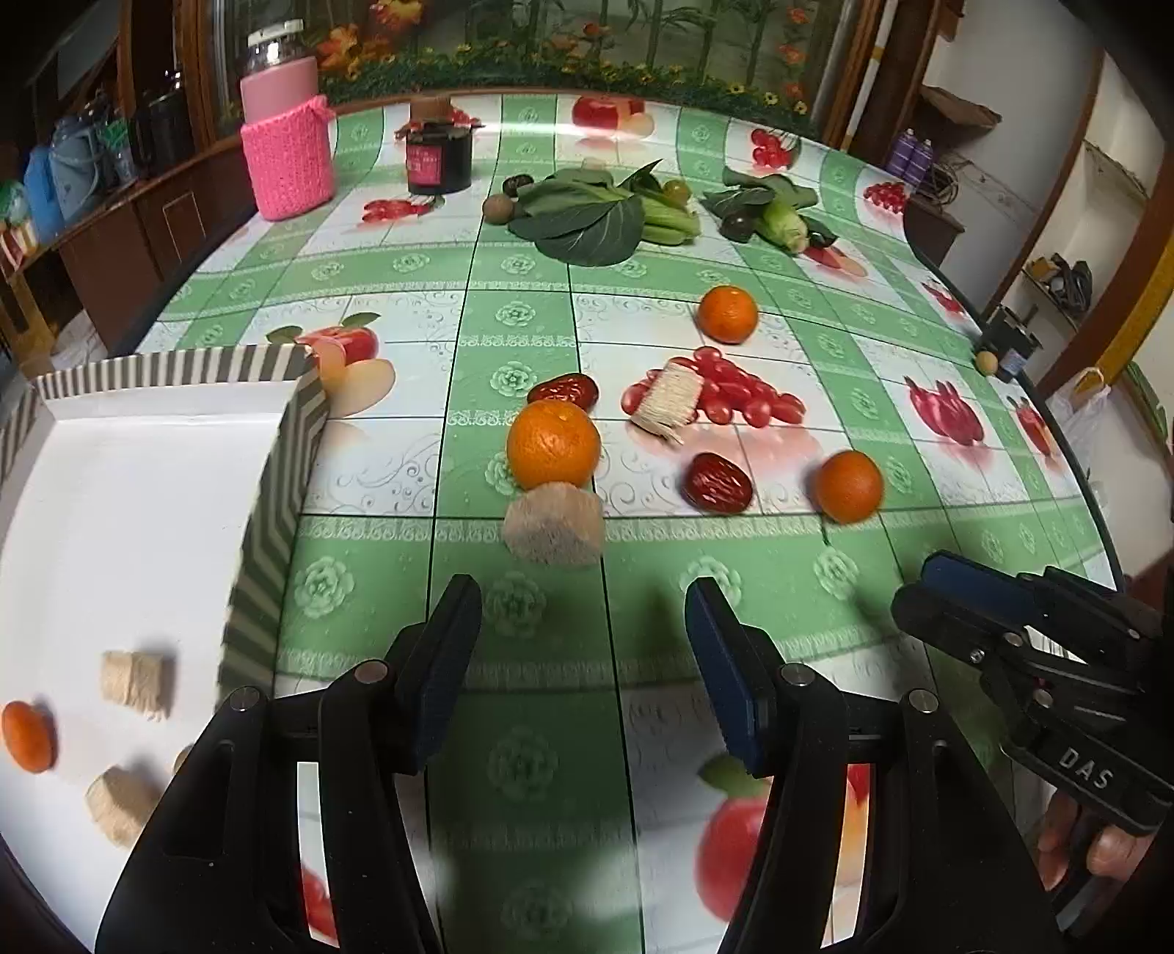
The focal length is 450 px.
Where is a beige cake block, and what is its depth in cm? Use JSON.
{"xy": [552, 525], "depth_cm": 13.1}
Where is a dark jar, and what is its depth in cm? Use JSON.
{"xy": [439, 158], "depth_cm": 28.4}
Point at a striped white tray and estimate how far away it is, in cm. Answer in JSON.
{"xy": [279, 470], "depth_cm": 12.6}
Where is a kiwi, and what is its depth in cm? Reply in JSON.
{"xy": [497, 208], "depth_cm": 27.1}
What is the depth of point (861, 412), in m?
0.219
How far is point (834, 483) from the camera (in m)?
0.161
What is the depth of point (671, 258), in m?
0.281
